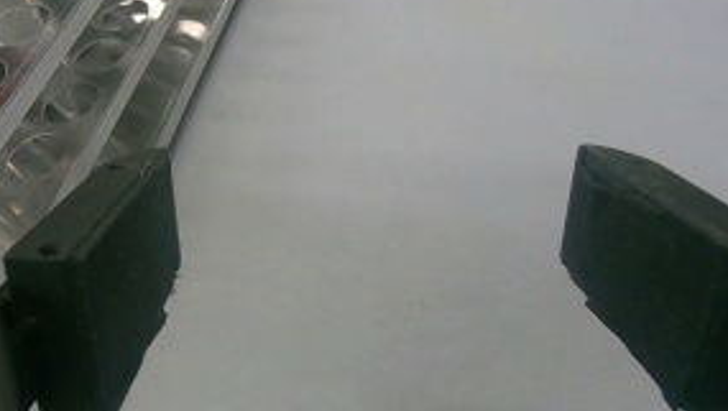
Input: Camera distance of pixel (208, 261) (inches)?
Output: 7.3 inches.
Input: Along the viewing direction, how far away is pixel (708, 302) (inches)?
Output: 2.9 inches.
Input: Please determine how far apart pixel (642, 333) and pixel (328, 100) are. Give it in inches.
Output: 6.4 inches.
